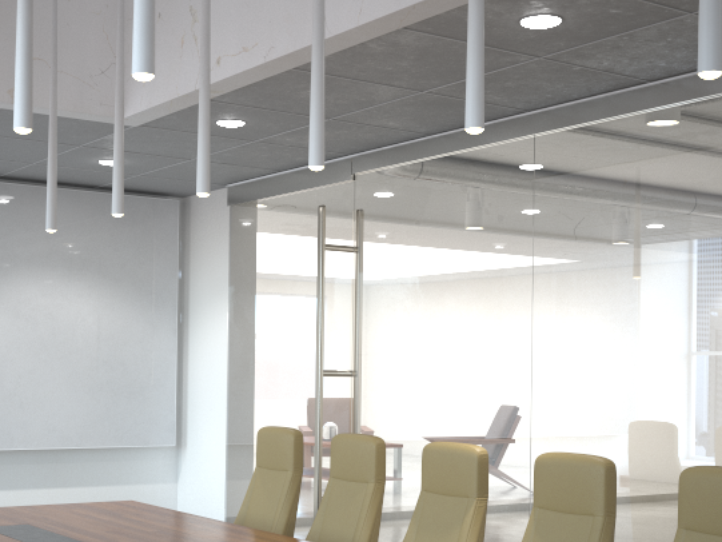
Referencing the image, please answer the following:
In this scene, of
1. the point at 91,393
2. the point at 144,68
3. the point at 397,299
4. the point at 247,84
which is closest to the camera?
the point at 144,68

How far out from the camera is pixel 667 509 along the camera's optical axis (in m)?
7.01

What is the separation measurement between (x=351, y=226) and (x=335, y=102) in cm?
202

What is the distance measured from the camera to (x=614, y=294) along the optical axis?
7.45m

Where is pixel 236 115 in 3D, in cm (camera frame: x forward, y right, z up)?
(821, -86, 107)

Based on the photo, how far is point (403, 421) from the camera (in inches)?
354

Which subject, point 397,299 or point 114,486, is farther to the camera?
point 114,486

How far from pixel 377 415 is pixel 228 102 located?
2853 mm

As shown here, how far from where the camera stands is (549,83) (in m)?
7.33

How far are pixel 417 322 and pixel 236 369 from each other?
8.67 feet

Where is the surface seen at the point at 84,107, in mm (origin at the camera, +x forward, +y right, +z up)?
(8081, -1891, 1119)

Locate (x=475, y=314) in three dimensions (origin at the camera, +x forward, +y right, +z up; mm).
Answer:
(8440, 806, -310)

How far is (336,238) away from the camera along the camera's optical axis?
984cm

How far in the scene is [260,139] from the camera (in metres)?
9.04

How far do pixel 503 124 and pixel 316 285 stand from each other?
222cm

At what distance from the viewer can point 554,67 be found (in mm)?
6950

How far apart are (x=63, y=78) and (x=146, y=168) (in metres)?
2.42

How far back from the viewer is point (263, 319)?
10.7 meters

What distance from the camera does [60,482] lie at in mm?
11109

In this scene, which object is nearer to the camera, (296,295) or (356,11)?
(356,11)

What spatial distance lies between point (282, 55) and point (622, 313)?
2613 mm

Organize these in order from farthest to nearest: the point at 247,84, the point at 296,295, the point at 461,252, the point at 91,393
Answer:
the point at 91,393, the point at 296,295, the point at 461,252, the point at 247,84
